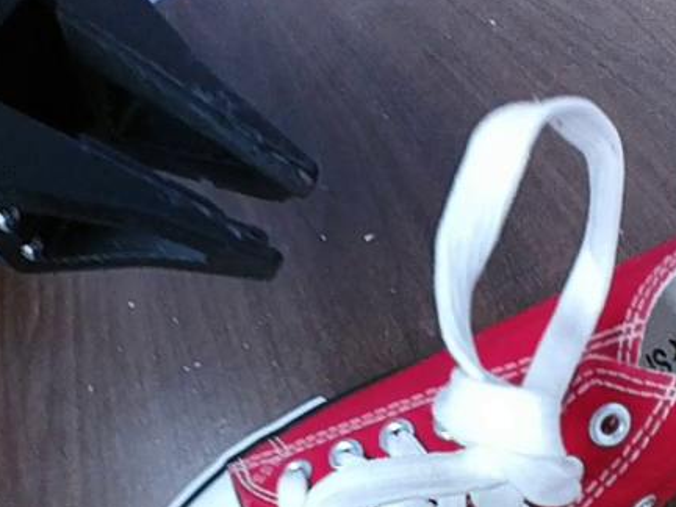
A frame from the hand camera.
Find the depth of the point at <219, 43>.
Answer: Maybe 35.9 centimeters.
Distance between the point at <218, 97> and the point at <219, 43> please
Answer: It's about 28.2 centimeters.
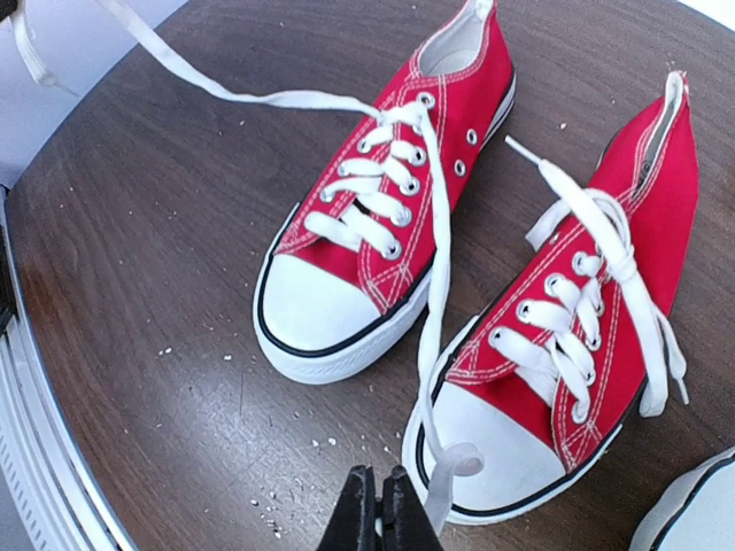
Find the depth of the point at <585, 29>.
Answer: Maybe 26.6 centimeters.
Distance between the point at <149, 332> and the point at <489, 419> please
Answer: It's about 22.9 centimeters.
